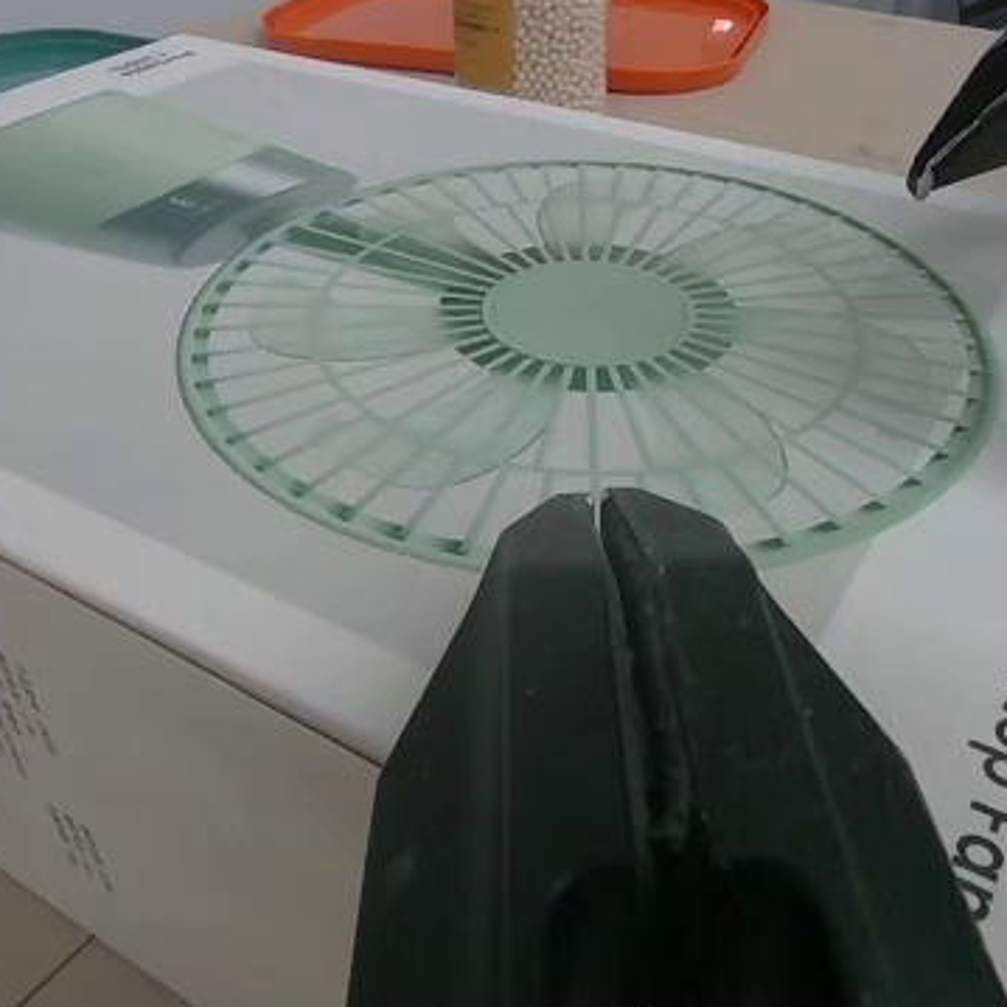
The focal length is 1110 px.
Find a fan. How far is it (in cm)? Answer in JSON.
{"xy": [447, 352], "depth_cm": 14.3}
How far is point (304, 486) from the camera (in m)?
0.119
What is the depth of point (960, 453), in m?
0.128
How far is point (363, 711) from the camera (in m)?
0.097
